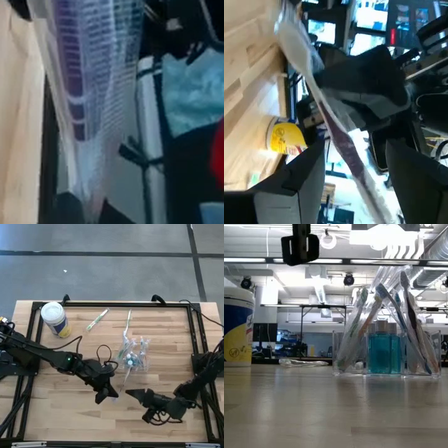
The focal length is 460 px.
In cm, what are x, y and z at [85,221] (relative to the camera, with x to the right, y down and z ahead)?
(-0.5, 2.1, 8.7)

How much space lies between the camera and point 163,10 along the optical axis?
2.300 ft

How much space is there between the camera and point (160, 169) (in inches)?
95.40

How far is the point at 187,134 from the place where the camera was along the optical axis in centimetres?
243.6

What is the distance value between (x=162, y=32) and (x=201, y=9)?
49.2 centimetres

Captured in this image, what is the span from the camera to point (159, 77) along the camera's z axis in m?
2.739

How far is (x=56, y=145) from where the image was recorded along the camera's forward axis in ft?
1.397

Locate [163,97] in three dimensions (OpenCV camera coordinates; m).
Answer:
(0.277, -0.080, 2.656)

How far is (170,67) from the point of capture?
107.71 inches

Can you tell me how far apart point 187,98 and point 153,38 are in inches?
73.88

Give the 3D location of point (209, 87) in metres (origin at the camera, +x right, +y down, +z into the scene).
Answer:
(0.489, -0.124, 2.496)

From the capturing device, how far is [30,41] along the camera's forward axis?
44.9cm

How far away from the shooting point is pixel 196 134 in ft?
7.894

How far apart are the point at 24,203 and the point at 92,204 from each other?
0.288 meters

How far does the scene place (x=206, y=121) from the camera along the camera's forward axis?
240.9 centimetres
